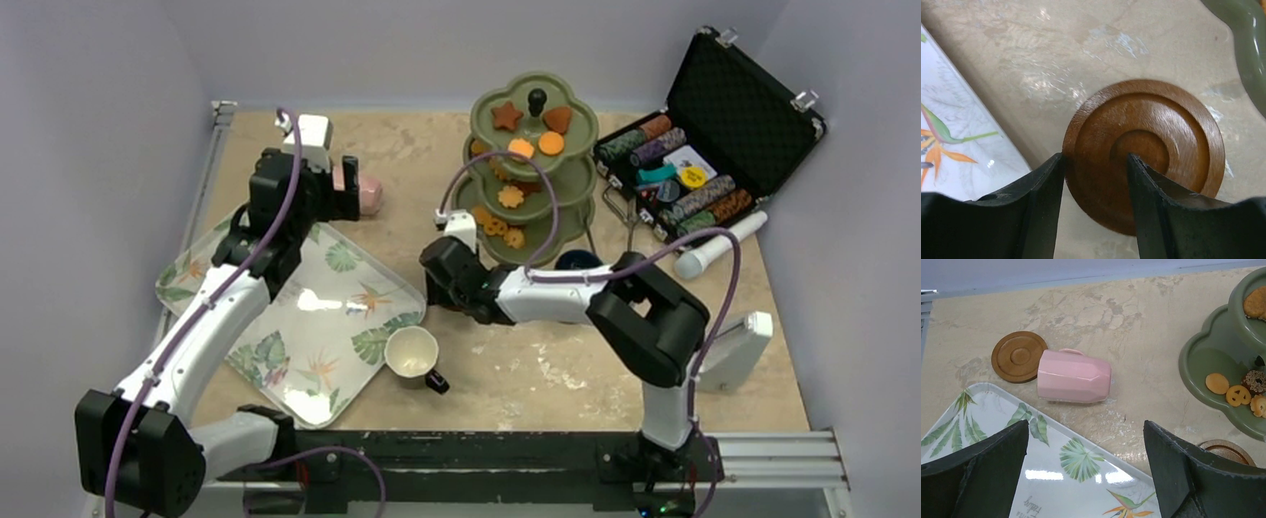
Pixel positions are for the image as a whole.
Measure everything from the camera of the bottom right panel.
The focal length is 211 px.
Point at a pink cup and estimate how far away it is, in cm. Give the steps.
Position in the image: (1074, 376)
Opposite edges: (1037, 373), (1111, 380)
Apparent size = √((1111 − 1037)² + (380 − 373)²) = 74 px
True size ≈ 11.1 cm
Depth = focal length × true size / apparent size = 211 × 11.1 / 74 = 31.6 cm
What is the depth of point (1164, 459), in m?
0.105
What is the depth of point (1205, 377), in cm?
39.1
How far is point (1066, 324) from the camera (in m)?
0.440
